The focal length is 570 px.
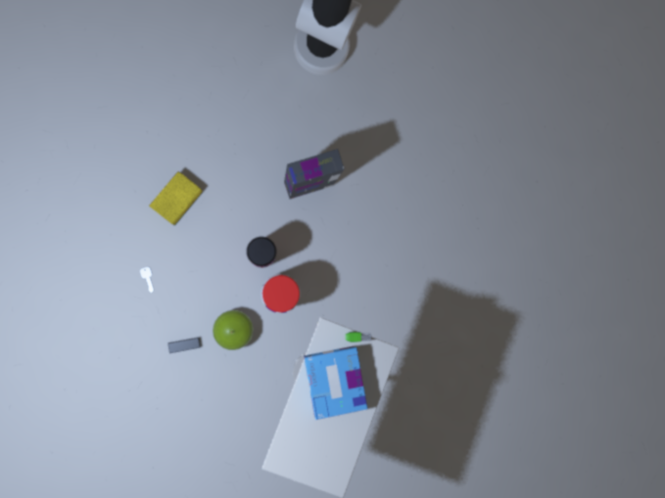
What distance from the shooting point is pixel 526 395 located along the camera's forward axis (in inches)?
45.78

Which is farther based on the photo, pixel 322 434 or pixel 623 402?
pixel 623 402

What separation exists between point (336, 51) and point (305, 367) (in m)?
0.639

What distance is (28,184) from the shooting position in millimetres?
1072

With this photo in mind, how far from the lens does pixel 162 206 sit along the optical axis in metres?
1.065

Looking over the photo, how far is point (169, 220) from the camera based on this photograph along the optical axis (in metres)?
1.065

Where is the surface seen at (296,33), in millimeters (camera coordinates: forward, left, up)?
(1114, 71, 424)

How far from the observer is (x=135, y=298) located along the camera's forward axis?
108.4 centimetres

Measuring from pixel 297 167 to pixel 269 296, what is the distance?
0.741 ft

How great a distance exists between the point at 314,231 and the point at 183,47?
1.468 feet

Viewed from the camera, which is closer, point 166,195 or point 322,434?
point 322,434

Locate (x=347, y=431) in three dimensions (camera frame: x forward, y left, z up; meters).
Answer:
(0.819, -0.021, -0.265)

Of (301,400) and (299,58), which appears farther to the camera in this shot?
(299,58)

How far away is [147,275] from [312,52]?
1.767 feet

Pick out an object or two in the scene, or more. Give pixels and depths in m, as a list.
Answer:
- jar (280, 294): 0.977 m
- box (335, 383): 0.793 m
- block (184, 344): 1.076 m

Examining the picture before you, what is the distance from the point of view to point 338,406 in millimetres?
792

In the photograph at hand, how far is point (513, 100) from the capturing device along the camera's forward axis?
3.912 feet

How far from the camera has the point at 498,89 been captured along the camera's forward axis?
119.0 centimetres
